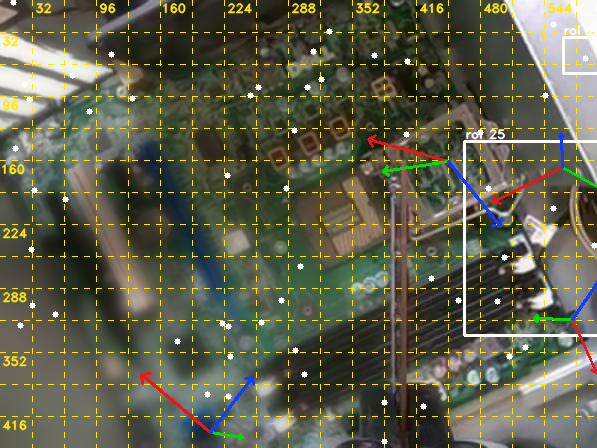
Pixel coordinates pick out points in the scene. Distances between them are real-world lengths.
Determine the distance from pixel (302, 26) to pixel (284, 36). Straight line: 1 centimeter.
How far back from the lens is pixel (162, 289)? That's 38 centimeters.
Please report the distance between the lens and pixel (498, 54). 25 centimeters.
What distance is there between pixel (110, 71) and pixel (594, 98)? 26 centimeters or so.
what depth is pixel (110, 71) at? That's 37 centimeters.
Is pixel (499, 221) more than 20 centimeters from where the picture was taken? Yes.
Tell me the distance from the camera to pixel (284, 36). Approximately 36 centimeters.
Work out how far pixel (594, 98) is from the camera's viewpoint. It's roughly 20 centimeters from the lens.
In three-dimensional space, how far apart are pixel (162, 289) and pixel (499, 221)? Somewhere around 19 centimeters.
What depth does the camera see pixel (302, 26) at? The camera is 36 centimeters from pixel (302, 26).
